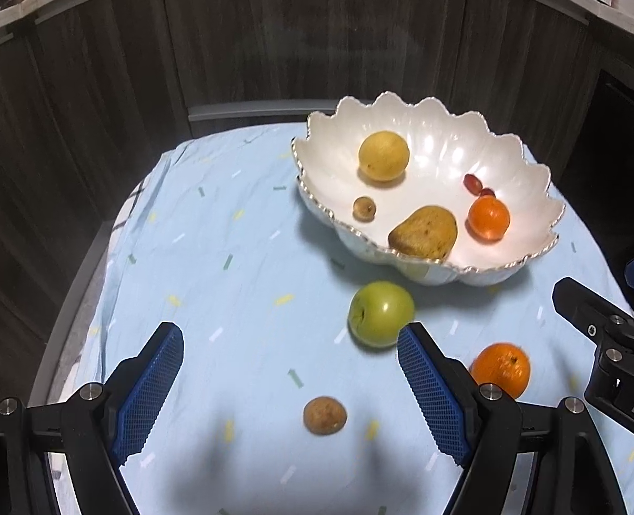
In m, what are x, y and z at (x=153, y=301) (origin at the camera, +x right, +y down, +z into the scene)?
(-0.138, 0.039, 0.249)

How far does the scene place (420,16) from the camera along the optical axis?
47.1 cm

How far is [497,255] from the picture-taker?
0.932 ft

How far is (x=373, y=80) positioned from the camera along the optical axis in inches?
23.08

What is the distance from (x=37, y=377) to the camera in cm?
52.3

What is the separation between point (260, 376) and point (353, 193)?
212 mm

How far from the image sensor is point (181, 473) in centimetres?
16.5

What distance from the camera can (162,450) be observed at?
6.84 inches

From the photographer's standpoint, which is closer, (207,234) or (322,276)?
(322,276)

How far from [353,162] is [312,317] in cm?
19.8

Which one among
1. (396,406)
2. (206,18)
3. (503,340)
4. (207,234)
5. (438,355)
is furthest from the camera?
(206,18)

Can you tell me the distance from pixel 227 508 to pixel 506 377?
0.20m

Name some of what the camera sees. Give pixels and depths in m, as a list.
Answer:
- green apple (381,313): 0.214 m
- light blue cloth (210,250): 0.289 m
- small brown fruit (323,415): 0.185 m

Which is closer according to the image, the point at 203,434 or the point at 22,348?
the point at 203,434

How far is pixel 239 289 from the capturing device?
0.27 m

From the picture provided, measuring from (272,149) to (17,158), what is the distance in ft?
1.99

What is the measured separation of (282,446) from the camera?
187mm

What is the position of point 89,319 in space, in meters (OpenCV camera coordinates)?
(-0.623, 0.181, 0.726)
